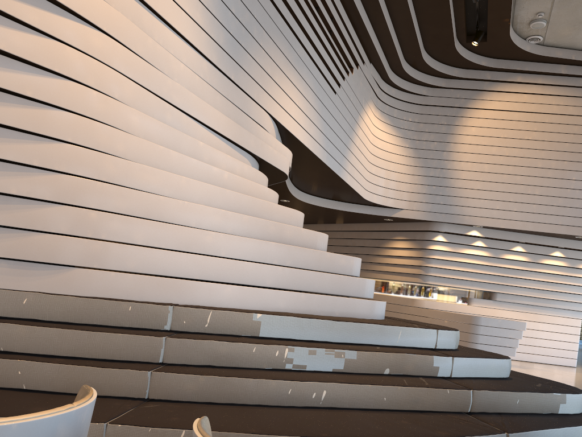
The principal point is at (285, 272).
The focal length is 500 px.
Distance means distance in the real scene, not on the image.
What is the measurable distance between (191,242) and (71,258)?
0.80m

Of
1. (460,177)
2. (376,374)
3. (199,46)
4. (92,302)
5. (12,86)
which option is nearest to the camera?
(12,86)

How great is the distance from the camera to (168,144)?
11.9ft

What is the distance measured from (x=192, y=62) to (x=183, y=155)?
85cm

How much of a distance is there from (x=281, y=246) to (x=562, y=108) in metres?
8.58

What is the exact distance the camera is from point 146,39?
341cm

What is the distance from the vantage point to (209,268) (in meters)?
3.52

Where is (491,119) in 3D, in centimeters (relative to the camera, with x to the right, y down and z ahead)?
(416, -309, 1008)

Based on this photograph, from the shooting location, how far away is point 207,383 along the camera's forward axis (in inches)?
116

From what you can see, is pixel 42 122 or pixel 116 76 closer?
pixel 42 122

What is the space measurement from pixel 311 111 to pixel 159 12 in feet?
10.5

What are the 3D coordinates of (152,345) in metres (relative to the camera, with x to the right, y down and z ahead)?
(-0.80, 0.44, 3.01)

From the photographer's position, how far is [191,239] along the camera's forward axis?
347 cm

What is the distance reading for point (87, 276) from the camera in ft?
10.0

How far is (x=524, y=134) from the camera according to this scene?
32.6ft

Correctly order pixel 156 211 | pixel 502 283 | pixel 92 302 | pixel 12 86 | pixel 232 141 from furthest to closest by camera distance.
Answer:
pixel 502 283 > pixel 232 141 > pixel 156 211 > pixel 92 302 > pixel 12 86

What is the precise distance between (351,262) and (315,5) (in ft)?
12.8

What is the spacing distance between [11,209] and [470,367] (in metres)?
3.41

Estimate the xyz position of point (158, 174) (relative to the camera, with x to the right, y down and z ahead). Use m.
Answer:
(-0.86, -0.67, 3.40)

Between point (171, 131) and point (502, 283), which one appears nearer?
point (171, 131)

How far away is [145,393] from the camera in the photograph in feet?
9.38

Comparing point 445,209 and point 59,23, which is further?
point 445,209

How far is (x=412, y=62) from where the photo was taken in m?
9.64
